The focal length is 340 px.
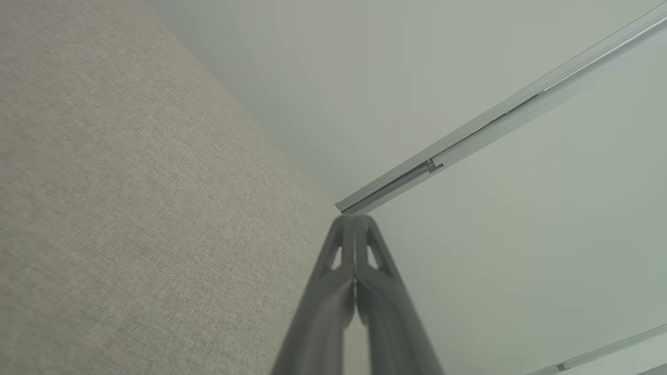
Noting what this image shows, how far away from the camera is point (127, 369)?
161mm

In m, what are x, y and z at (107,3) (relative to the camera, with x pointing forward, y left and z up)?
(0.291, 0.190, 0.155)

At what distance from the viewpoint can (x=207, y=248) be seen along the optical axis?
22.9cm

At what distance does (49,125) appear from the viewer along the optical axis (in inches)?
7.43

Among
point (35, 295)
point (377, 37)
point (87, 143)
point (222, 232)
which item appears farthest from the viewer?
point (377, 37)

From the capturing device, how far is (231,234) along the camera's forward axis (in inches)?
10.01

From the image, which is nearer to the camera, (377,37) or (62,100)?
(62,100)

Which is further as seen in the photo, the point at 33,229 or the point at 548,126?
the point at 548,126

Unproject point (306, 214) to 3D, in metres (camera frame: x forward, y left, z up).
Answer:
(0.367, 0.028, -0.028)

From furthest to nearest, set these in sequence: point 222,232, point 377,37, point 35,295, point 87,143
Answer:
point 377,37 → point 222,232 → point 87,143 → point 35,295

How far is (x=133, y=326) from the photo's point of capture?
0.564 feet

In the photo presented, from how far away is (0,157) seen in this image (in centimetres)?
16.1

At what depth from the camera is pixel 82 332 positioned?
15.5 cm

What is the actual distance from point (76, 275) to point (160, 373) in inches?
2.36

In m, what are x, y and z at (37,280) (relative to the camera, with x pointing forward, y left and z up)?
(0.151, 0.126, -0.039)

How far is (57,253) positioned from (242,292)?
10.4cm

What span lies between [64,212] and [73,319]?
0.052 metres

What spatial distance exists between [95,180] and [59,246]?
0.140 ft

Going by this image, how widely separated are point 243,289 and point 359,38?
47.3 centimetres

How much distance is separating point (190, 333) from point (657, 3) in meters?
0.730

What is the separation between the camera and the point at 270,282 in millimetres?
260

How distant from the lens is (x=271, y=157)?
14.70 inches

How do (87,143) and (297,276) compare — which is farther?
(297,276)
